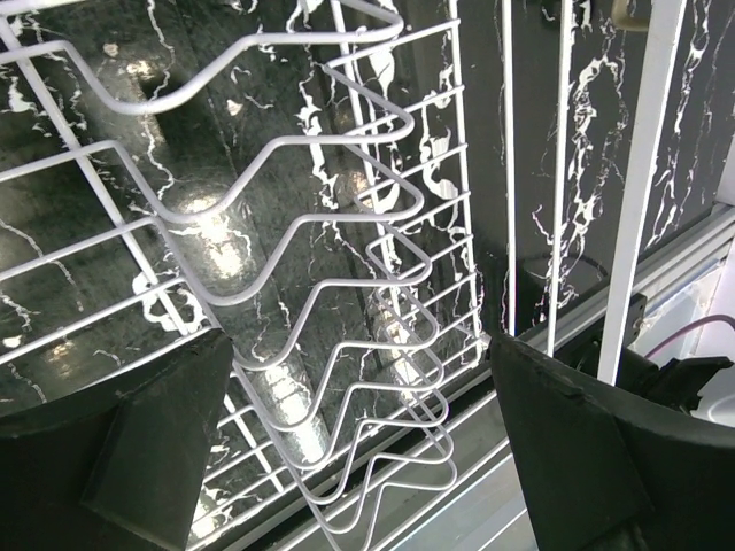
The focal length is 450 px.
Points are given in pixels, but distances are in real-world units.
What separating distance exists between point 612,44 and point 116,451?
1.222ft

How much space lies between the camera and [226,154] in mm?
202

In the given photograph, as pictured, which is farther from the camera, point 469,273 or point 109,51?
point 469,273

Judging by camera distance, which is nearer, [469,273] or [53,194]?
[53,194]

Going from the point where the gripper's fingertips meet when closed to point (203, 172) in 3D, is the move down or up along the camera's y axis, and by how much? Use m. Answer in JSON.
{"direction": "up", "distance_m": 0.067}

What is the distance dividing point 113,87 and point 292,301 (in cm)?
13.3

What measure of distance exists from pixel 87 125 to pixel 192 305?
0.301ft

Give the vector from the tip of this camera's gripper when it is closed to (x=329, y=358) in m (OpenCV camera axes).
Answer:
(-0.024, 0.032, 0.139)

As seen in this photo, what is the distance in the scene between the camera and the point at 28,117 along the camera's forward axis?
0.523 ft

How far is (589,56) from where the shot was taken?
0.304 m

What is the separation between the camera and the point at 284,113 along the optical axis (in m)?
0.208

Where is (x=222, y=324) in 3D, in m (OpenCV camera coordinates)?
(-0.078, 0.024, 0.237)

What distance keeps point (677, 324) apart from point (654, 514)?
0.666 metres

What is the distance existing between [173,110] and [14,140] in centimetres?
5.7

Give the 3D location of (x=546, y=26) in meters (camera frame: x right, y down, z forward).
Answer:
(0.109, -0.155, 0.272)

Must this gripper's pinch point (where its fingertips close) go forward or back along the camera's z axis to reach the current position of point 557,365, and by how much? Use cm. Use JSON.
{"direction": "back", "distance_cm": 4.0}

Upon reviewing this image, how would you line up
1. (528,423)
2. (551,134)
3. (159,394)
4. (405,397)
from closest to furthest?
(159,394) < (528,423) < (551,134) < (405,397)

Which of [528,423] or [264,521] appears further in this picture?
[264,521]

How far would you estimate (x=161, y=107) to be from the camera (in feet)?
0.567

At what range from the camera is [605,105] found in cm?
33.5

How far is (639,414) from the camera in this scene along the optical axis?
7.8 centimetres

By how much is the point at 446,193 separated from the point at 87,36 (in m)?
0.198

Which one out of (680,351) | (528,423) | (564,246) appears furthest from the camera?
(680,351)

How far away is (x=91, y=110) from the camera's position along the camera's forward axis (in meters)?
0.168

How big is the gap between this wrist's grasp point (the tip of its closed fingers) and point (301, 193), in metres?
0.108

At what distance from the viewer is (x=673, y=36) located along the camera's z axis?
14.9 centimetres

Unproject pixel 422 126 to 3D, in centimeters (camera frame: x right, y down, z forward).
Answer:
(3.0, -8.6, 25.3)
